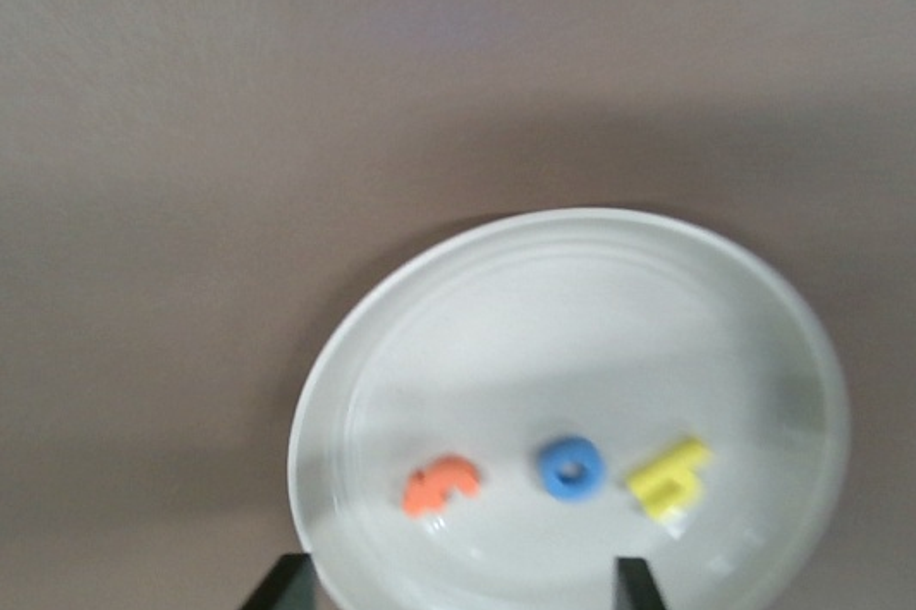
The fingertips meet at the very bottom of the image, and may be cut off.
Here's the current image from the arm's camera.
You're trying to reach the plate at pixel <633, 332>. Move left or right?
right
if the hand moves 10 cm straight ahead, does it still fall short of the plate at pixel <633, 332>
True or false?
false
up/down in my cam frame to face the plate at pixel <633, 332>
up
